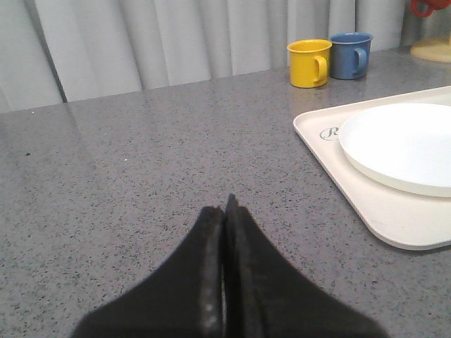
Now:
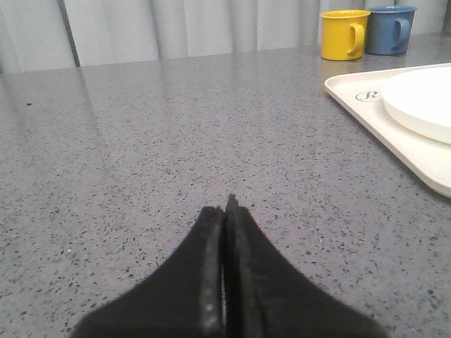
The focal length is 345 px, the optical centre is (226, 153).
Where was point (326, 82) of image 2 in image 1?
[294, 121]
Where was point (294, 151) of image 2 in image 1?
[270, 198]
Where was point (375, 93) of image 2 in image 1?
[337, 129]
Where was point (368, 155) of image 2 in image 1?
[329, 200]
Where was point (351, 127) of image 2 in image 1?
[316, 169]
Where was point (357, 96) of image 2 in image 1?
[321, 134]
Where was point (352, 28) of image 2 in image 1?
[316, 61]
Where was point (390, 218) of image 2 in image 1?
[344, 265]
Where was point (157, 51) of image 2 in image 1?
[139, 80]
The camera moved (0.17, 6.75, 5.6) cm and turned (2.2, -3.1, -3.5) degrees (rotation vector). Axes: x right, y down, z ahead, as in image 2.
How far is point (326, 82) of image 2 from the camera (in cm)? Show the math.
In image 1: (294, 121)
Lens distortion: small
With the camera's turn undone = (294, 121) rotated by (-2.2, 3.1, 3.5) degrees = (315, 139)
Parallax in y = 139 - 82 = 57 px
Pixels from centre = 139 - 153 = -14 px
Depth = (focal length * move down - pixels from centre * move ahead) / parallax = (345 * 6.75 - (-14) * 5.6) / 57 = (2328.75 - (-78.4)) / 57 = 2407.15 / 57 = 42.2 cm
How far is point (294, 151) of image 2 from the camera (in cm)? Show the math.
In image 1: (270, 198)
Lens distortion: small
With the camera's turn undone = (270, 198) rotated by (-2.2, 3.1, 3.5) degrees = (286, 215)
Parallax in y = 215 - 151 = 64 px
Pixels from centre = 215 - 153 = 62 px
Depth = (focal length * move down - pixels from centre * move ahead) / parallax = (345 * 6.75 - 62 * 5.6) / 64 = (2328.75 - 347.2) / 64 = 1981.55 / 64 = 31.0 cm
